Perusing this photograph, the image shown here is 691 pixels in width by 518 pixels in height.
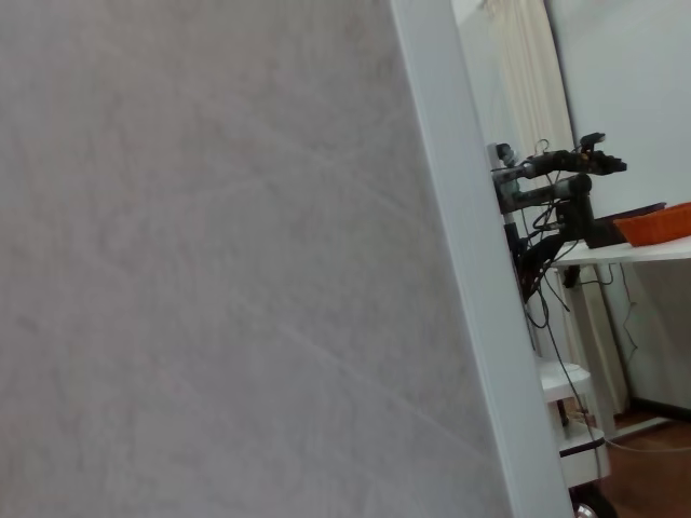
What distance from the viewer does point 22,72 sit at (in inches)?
22.92

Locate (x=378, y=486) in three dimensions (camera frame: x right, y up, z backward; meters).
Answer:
(0.025, -0.217, -0.631)

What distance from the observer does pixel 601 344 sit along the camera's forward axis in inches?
124.88

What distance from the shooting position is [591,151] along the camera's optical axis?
2.00m

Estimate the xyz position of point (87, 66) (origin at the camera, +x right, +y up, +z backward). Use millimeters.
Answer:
(-238, 175, -594)

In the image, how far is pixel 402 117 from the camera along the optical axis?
2.138ft

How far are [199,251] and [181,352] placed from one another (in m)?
0.09

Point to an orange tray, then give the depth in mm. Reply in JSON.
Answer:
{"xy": [659, 225], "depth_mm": 2220}

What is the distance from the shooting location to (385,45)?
2.140 feet

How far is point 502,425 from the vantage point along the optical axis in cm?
65.5

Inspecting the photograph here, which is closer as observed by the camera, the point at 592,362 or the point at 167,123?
the point at 167,123

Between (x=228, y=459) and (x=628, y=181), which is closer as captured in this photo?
(x=228, y=459)

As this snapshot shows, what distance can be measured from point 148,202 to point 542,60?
2.81m

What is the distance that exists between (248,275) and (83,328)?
15.0 cm

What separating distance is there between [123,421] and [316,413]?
0.568 feet

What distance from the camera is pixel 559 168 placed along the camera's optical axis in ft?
6.27

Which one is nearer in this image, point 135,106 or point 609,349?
point 135,106

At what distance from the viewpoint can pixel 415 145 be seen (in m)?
0.65
